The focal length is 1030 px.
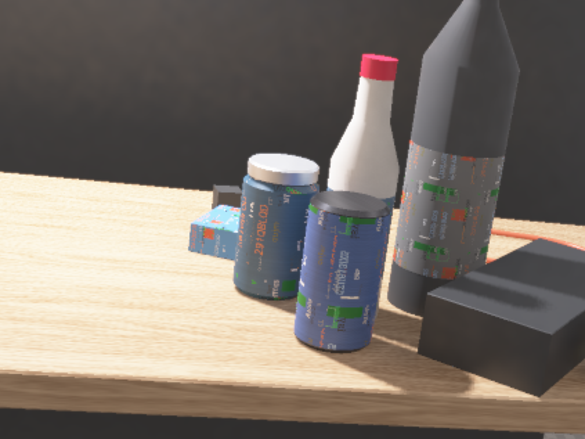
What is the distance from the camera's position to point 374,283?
32.86 inches

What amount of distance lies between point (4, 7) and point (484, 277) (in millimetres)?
907

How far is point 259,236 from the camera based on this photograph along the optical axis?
3.022ft

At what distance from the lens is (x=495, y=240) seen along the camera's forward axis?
1.214 meters

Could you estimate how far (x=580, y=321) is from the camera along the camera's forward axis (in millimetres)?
843

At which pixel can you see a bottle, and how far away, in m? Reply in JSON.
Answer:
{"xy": [455, 148], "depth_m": 0.896}

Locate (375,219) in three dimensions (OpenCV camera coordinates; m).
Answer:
(0.065, 0.000, 0.812)

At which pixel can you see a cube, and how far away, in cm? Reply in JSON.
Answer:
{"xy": [227, 195], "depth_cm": 117.1}

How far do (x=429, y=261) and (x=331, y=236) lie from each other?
14.9 cm

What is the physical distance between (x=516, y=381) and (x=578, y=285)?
14.2 cm

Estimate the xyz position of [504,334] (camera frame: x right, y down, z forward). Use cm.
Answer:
(16.8, 9.2, 80.9)

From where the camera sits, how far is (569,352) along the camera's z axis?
0.838 meters

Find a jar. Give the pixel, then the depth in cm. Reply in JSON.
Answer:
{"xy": [274, 225], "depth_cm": 91.5}

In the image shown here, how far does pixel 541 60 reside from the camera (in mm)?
1592

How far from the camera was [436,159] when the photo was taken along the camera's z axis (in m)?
0.905

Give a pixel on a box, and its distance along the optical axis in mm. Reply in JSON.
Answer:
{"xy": [526, 313], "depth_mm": 821}

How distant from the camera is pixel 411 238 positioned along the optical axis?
0.935 meters
